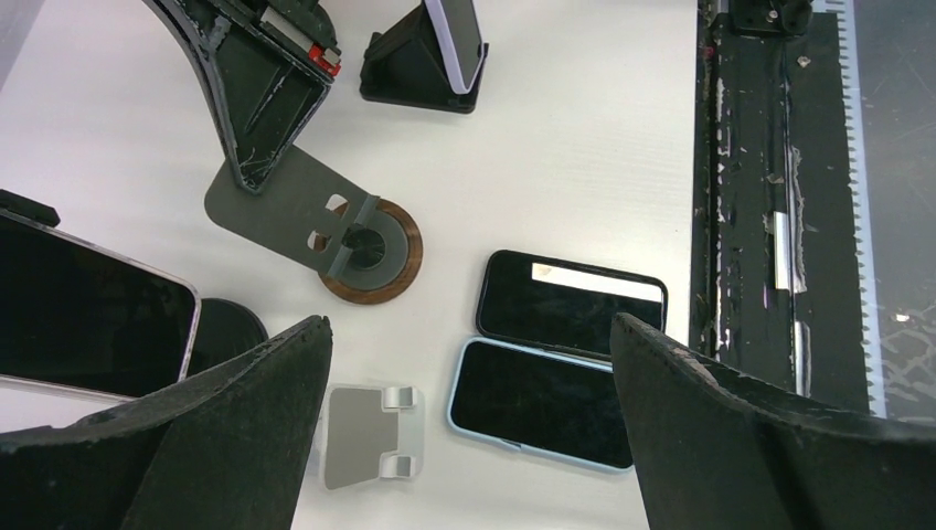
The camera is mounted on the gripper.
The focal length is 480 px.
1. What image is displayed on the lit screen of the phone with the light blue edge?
The screen of that phone is not lit; it is dark and displays no image.
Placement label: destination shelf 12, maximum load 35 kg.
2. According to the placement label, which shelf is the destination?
The destination is shelf 12.
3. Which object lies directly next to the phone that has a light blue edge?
Another black-screened phone
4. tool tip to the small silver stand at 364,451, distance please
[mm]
212
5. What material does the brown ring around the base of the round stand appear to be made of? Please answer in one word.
Wood
